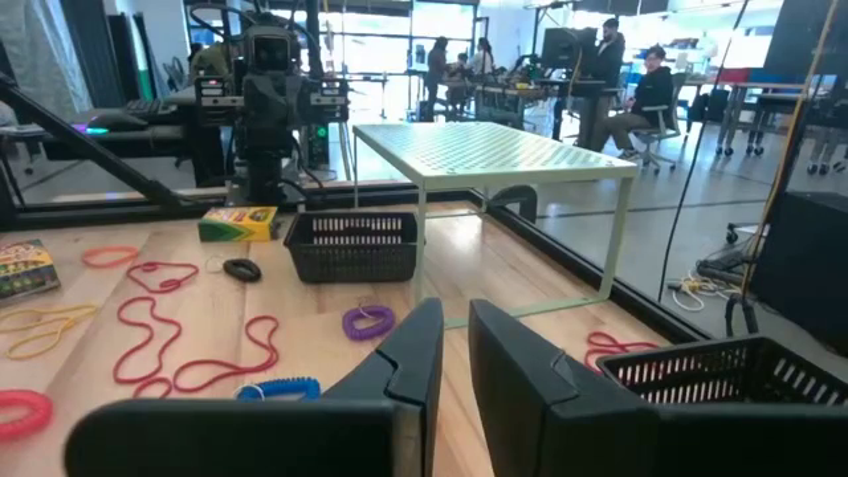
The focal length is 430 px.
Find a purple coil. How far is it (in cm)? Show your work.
Pixel: (366, 312)
Edge pixels: (342, 323), (392, 323)
Size in the image = 392 - 342 = 50 px
Real size: about 4.9 cm
Distance = focal length * real size / size in the image = 430 * 4.9 / 50 = 42.1 cm
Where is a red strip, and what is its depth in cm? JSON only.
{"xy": [24, 402], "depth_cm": 31.0}
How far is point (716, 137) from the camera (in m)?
4.565
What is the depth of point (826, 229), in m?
1.824
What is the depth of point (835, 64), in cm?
208.2
